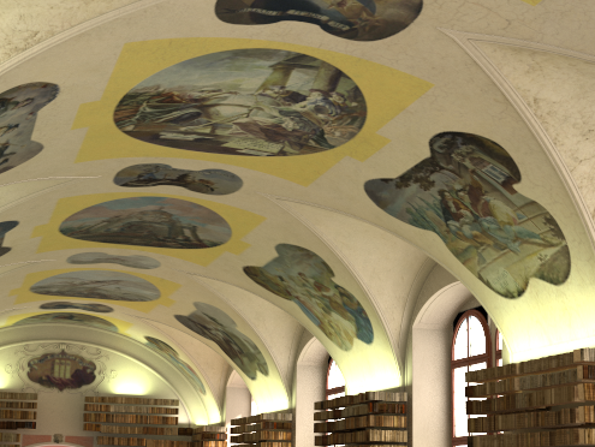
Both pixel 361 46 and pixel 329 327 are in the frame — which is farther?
pixel 329 327

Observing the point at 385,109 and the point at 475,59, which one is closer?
the point at 475,59

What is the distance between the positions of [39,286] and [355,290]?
11480mm

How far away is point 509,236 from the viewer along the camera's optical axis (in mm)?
17232

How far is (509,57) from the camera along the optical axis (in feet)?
44.6

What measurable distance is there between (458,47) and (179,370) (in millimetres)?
27438

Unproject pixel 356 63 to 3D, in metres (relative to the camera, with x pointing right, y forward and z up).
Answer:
(0.78, 14.54, 2.14)

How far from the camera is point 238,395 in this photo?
37.6 m

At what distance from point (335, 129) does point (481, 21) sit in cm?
435

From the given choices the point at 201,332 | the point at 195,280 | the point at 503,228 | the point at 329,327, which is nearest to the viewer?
the point at 503,228

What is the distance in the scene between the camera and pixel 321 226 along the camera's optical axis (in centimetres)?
2140

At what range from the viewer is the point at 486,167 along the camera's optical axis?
53.0 ft

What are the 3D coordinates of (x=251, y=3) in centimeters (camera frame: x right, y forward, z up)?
(-55, 1287, 261)

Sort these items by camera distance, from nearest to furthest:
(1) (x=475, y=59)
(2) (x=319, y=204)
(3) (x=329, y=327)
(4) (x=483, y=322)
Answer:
(1) (x=475, y=59)
(2) (x=319, y=204)
(4) (x=483, y=322)
(3) (x=329, y=327)

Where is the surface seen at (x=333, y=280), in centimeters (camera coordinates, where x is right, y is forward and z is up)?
(79, 2333, -125)

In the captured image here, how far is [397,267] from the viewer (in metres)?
22.4

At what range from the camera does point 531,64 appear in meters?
13.7

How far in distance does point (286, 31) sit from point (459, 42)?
2172 millimetres

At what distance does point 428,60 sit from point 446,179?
11.0 feet

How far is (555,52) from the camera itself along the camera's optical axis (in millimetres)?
13036

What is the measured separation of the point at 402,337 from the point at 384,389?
5.00ft

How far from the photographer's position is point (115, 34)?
512 inches

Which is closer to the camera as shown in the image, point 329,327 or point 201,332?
point 329,327
